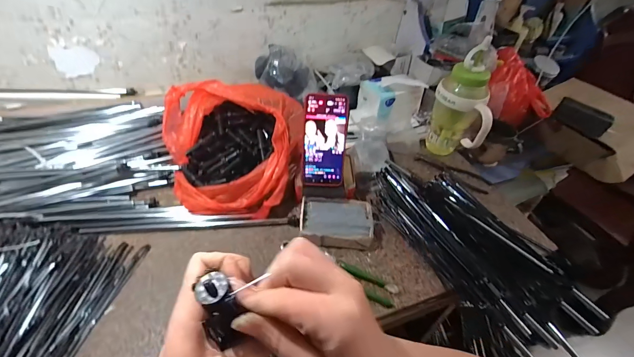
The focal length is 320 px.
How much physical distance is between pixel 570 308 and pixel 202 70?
2.930 ft

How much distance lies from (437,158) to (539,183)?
0.48m

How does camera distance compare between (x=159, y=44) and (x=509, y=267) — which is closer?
(x=509, y=267)

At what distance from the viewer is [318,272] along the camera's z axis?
0.631 feet

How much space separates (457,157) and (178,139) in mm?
642

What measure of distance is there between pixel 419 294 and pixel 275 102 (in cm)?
44.3

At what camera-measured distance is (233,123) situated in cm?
66.5

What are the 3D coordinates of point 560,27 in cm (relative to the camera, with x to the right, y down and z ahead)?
(82.3, -51.0, 106.9)

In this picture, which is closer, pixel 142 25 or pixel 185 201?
pixel 185 201

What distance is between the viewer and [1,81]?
65.3 cm

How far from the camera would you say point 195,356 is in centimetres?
18.5

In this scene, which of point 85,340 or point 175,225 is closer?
point 85,340

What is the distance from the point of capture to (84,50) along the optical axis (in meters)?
0.68

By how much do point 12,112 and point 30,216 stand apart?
31.4 centimetres

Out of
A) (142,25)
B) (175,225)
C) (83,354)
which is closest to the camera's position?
(83,354)

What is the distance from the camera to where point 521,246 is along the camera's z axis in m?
0.55

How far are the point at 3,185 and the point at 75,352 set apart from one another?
1.154ft

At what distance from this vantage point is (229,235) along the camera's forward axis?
56.3 cm

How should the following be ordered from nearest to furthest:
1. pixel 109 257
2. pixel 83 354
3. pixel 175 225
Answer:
pixel 83 354, pixel 109 257, pixel 175 225

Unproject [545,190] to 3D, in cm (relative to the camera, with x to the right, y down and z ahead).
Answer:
(75.1, 4.1, 103.6)

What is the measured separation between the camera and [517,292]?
510 mm

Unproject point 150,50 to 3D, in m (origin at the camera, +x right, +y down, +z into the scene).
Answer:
(-0.383, -0.294, 0.725)

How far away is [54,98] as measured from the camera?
0.70m
